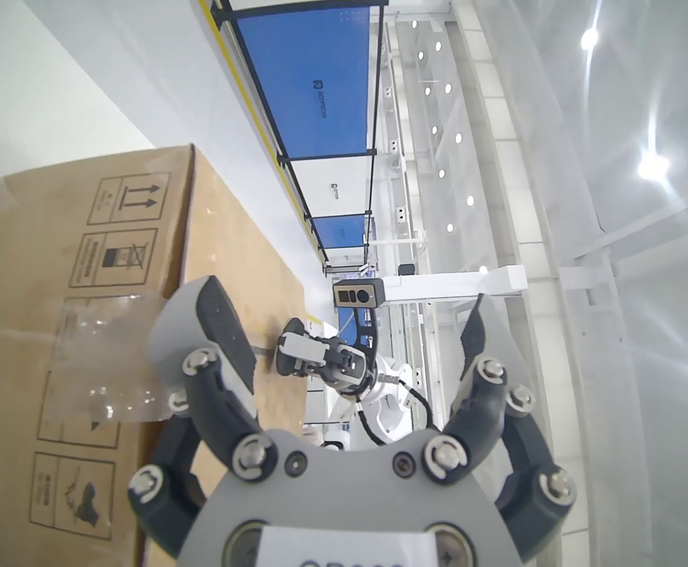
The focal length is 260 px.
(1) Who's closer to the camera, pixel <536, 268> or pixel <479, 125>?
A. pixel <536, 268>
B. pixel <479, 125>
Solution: A.
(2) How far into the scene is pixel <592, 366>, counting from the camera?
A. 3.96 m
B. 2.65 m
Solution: A.
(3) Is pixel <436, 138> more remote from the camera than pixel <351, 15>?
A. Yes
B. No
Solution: A.
